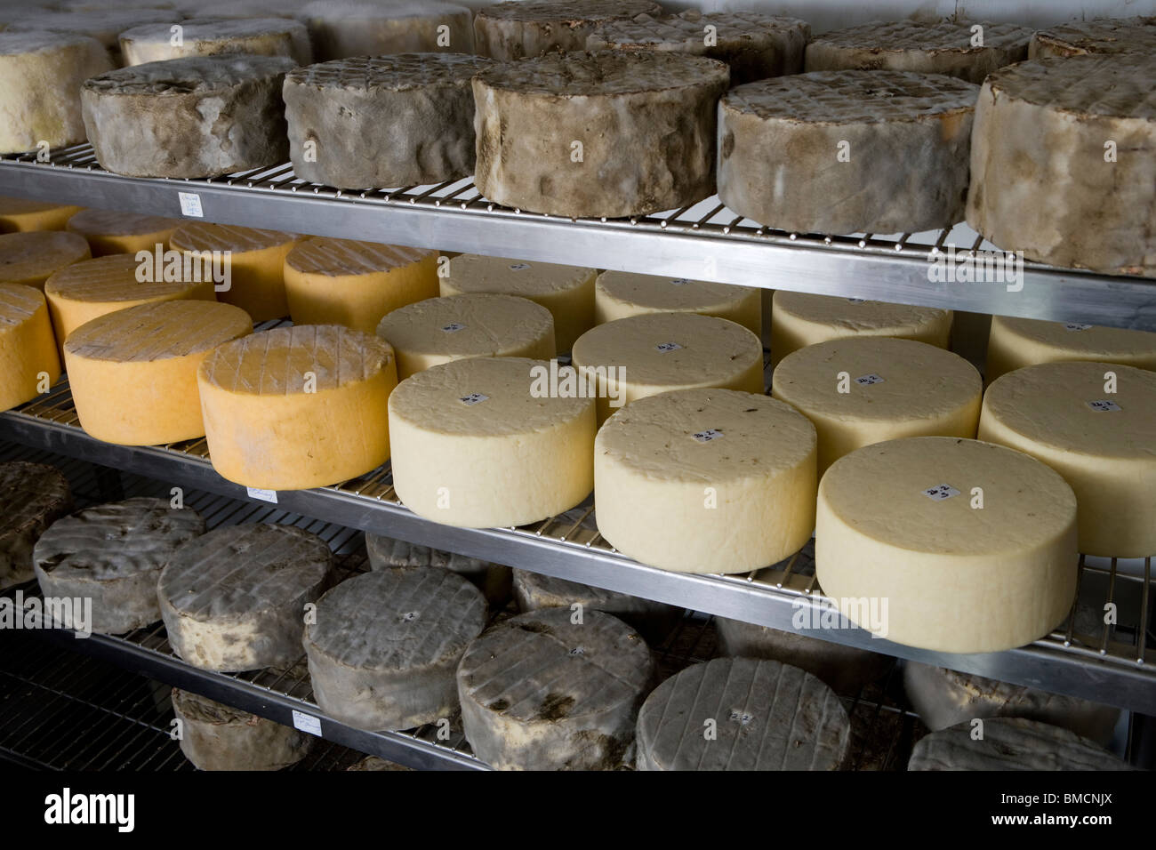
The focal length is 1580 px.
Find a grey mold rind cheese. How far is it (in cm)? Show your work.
Pixel: (608, 127)
Edge pixels: (478, 141), (715, 125)
Apparent span = √((715 - 478)² + (141 - 125)²) = 238 px
Actual span ≈ 18.6 cm
Distance from the camera = focal length × actual span / apparent span = 1580 × 18.6 / 238 = 123.5 cm
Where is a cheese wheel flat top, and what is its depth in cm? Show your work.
Pixel: (708, 437)
Edge pixels: (599, 437), (814, 437)
Apparent span = 814 - 599 = 215 px
Actual span ≈ 18.4 cm
Distance from the camera = focal length × actual span / apparent span = 1580 × 18.4 / 215 = 135.2 cm
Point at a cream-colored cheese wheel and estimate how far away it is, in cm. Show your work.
Pixel: (947, 543)
Edge pixels: (815, 520), (1074, 566)
Apparent span = √((1074 - 815)² + (566 - 520)²) = 263 px
Actual span ≈ 20.5 cm
Distance from the camera = focal length × actual span / apparent span = 1580 × 20.5 / 263 = 123.2 cm
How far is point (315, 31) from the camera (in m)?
1.661
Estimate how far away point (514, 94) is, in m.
1.242
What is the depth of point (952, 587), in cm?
120.2
